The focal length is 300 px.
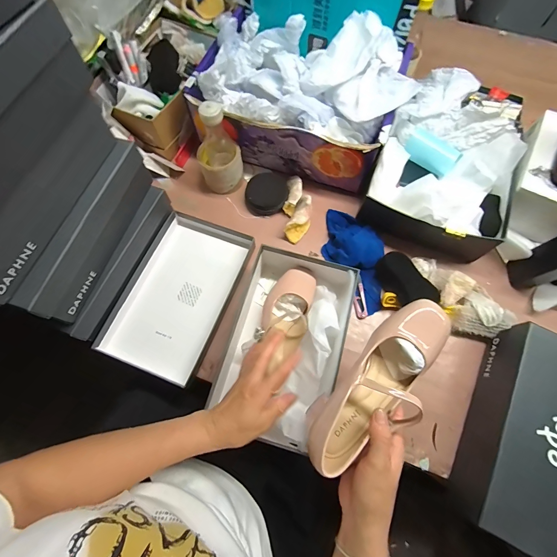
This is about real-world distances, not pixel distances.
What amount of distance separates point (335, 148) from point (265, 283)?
11.40 inches

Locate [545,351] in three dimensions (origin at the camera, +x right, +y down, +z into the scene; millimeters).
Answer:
(397, 109, 443)

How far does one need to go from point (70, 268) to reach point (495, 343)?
2.298 ft

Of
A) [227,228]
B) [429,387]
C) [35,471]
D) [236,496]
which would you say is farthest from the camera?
[227,228]

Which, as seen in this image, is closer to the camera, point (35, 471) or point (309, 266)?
point (35, 471)

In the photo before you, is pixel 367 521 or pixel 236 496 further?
pixel 236 496

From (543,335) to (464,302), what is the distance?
11.9 centimetres

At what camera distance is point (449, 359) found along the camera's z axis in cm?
52.9

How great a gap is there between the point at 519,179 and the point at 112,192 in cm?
72.1

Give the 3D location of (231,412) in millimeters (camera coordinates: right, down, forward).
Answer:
(-60, 171, 380)

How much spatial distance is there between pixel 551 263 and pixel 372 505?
1.614 ft

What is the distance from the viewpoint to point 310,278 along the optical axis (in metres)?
0.559

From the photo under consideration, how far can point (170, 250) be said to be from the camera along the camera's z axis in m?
0.629

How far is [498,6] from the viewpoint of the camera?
1623 mm

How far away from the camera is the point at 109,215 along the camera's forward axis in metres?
0.483

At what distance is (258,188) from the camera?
0.634 meters

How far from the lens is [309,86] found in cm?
56.4

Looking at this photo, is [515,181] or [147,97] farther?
[147,97]

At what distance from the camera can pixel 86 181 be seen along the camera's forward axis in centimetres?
44.8

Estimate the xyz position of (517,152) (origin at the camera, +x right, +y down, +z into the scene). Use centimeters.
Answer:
(46.6, -24.7, 58.1)

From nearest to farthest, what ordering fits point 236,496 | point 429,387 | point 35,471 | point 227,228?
point 35,471 < point 236,496 < point 429,387 < point 227,228

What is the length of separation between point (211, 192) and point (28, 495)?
0.570m

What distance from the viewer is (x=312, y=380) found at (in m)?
0.473
